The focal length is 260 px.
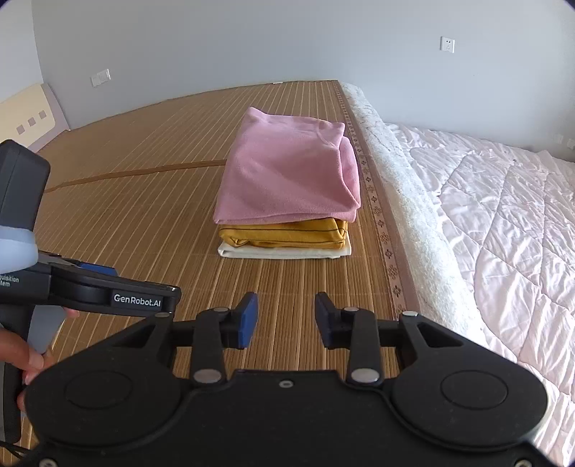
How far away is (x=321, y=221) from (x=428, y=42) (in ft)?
4.174

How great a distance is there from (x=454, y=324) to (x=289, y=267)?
8.71 inches

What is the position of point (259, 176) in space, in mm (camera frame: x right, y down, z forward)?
(-29, -66, 318)

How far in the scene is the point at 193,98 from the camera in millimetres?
1132

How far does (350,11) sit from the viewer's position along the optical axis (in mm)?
871

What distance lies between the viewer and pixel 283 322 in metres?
0.285

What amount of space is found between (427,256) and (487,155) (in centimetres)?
119.7

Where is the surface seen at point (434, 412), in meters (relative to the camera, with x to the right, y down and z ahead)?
(0.031, 0.037, 0.038)

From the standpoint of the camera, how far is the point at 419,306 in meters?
0.275

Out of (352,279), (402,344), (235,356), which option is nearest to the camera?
(402,344)

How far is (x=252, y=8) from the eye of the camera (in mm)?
885

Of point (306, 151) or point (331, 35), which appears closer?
point (306, 151)

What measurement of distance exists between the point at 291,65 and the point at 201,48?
0.446m

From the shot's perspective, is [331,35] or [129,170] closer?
[129,170]

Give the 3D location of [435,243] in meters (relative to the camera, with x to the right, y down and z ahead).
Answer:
(0.229, 0.018, 0.358)

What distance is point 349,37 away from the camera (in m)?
0.959

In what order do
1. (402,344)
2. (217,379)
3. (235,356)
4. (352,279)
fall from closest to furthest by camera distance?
1. (217,379)
2. (402,344)
3. (235,356)
4. (352,279)

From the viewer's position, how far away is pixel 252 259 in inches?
14.16

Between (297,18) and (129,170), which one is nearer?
(129,170)

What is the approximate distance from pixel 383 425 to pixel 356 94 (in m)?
1.119

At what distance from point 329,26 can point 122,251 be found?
1202 mm

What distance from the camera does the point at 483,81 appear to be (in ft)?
3.117

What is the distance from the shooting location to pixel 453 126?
3.838ft
